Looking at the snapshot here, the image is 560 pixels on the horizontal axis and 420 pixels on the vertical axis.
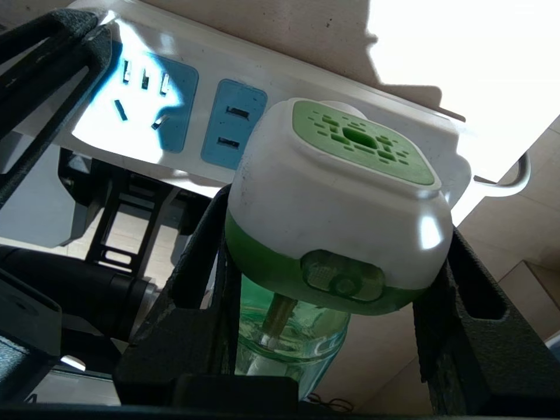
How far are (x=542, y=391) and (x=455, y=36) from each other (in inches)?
5.20

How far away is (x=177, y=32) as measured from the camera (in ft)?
0.475

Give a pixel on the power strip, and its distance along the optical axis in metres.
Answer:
(198, 76), 0.154 metres

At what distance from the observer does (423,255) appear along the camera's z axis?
0.086m

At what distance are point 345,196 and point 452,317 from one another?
0.037 metres

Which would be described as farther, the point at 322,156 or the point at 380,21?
the point at 380,21

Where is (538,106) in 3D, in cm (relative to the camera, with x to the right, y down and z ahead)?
(11.5, -4.6, 16.4)

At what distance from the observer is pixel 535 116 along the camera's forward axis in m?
0.168

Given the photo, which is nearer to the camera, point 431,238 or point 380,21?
point 431,238

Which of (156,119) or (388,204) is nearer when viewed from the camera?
(388,204)

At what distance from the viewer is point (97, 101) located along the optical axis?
16.0cm

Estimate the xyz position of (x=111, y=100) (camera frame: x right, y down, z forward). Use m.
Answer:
(-0.071, -0.046, 0.160)

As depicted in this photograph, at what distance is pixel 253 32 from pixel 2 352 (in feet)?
0.449

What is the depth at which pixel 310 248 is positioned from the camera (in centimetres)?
8.6

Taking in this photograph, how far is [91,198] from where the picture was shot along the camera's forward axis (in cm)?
87.0

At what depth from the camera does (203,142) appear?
0.171m

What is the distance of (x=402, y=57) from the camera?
0.154 m

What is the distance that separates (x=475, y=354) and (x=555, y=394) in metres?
0.014
